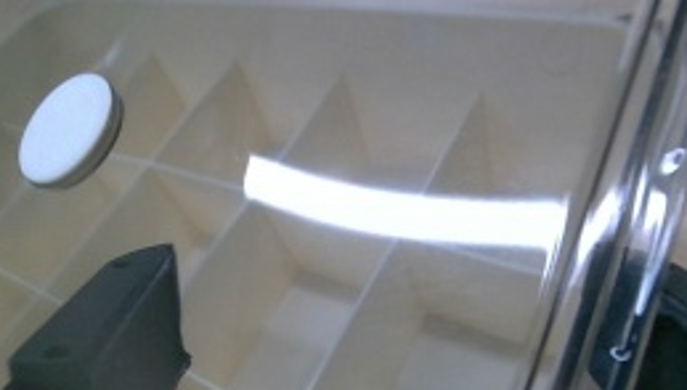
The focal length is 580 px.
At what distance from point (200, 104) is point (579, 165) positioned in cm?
14.8

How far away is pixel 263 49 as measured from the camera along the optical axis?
241 mm

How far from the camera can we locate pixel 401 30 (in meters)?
0.199

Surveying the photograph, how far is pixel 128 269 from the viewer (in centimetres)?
8.7

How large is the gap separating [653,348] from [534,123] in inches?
4.91

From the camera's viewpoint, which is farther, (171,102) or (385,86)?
(171,102)

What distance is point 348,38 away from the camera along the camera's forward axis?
21.4 centimetres

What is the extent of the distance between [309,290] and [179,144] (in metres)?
0.079

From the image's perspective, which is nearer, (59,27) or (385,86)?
(385,86)

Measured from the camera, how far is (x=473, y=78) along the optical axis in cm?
19.7

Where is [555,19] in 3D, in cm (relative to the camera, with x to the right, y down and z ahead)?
(6.0, -4.9, 16.8)

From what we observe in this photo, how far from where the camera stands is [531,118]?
7.64 inches

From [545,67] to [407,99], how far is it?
0.054 meters

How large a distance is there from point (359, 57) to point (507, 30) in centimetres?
5.8

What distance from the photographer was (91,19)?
0.288m

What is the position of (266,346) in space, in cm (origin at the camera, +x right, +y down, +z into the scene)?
(-2.8, 5.6, 20.9)

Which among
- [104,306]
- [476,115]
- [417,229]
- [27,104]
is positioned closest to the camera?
[104,306]

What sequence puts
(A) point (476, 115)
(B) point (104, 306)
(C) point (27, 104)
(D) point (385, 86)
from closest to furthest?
(B) point (104, 306)
(A) point (476, 115)
(D) point (385, 86)
(C) point (27, 104)

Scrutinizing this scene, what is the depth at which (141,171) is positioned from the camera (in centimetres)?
22.6

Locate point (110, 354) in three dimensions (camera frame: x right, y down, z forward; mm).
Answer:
(-28, 19, 67)

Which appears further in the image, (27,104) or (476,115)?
(27,104)

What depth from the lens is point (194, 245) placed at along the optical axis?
0.243 metres

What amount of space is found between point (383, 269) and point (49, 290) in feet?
0.383
